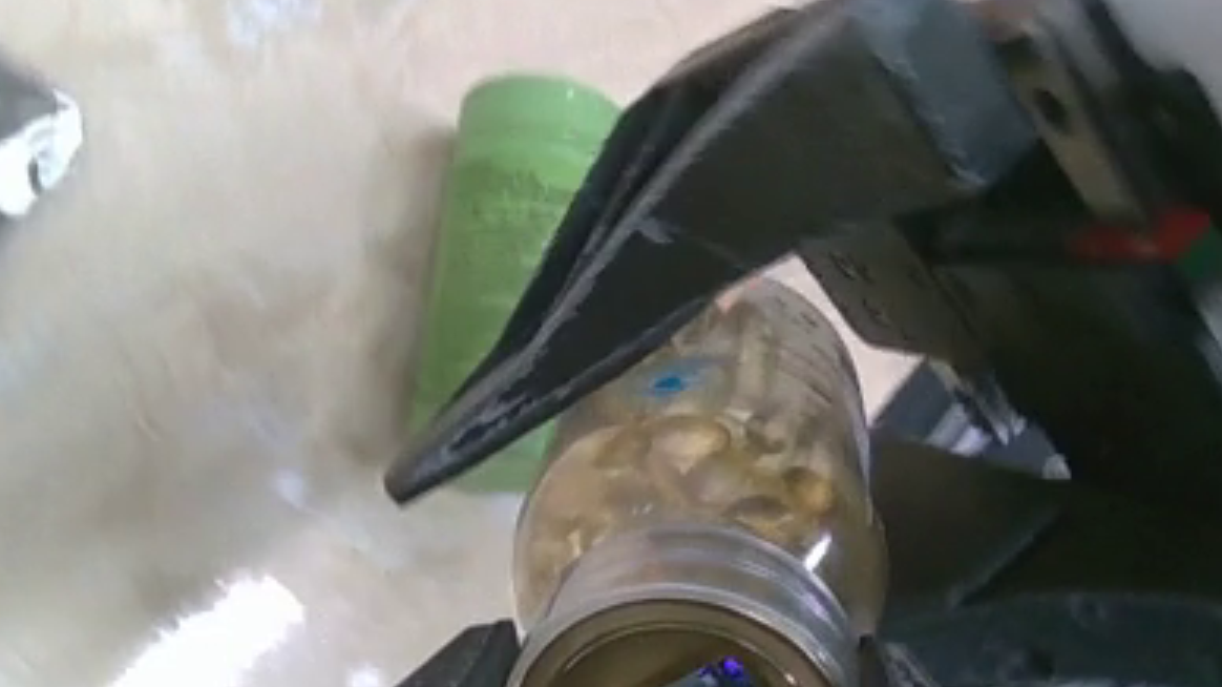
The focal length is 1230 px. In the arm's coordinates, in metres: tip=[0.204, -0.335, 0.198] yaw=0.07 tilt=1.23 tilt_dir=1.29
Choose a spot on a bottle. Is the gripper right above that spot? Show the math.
Bottle: pixel (700, 543)
Where the gripper would land: (682, 653)
Offset right in the image ≈ -0.006 m
Offset up in the image ≈ 0.011 m
Image right, in the arm's axes = (cos(yaw), sin(yaw)) = (cos(0.07), sin(0.07)) = (0.998, 0.070)
Image up, in the arm's axes = (-sin(yaw), cos(yaw)) = (-0.070, 0.998)
Move = offset right · image right + offset up · image up = -0.006 · (0.998, 0.070) + 0.011 · (-0.070, 0.998) = (-0.007, 0.011) m
New position = tip + move = (0.204, -0.335) + (-0.007, 0.011) = (0.197, -0.324) m
Length of the move = √((-0.007)² + 0.011²) = 0.013 m
Lined up (within 0.02 m)? 0.013 < 0.02, so yes
